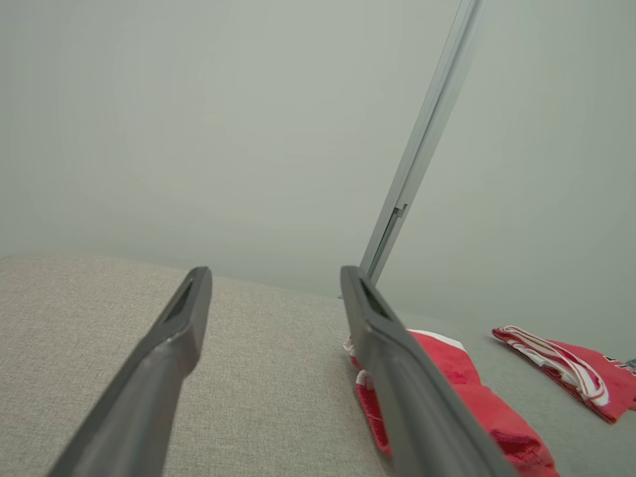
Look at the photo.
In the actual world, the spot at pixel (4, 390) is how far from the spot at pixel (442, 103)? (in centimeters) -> 81.8 cm.
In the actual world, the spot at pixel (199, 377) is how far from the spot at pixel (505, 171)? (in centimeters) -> 80.7 cm.
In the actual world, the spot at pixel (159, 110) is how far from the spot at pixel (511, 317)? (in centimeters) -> 105.0 cm.
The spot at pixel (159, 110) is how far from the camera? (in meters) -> 0.610 m.
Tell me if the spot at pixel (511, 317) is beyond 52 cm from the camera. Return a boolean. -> True
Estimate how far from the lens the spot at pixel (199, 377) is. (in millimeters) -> 275 mm.
